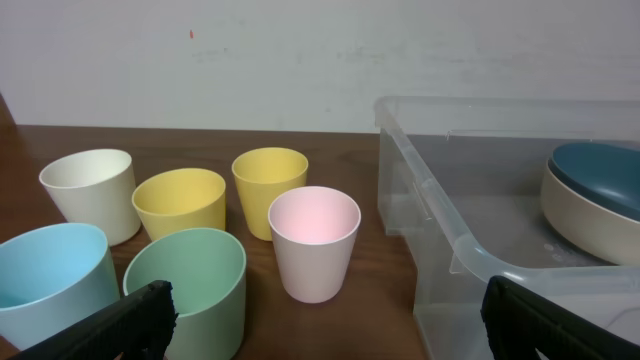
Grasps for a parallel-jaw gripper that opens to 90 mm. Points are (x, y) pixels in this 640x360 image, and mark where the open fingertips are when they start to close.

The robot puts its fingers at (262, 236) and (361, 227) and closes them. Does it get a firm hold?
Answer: Yes

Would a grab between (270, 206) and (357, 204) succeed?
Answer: No

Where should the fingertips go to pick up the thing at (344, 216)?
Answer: [[260, 235], [366, 237]]

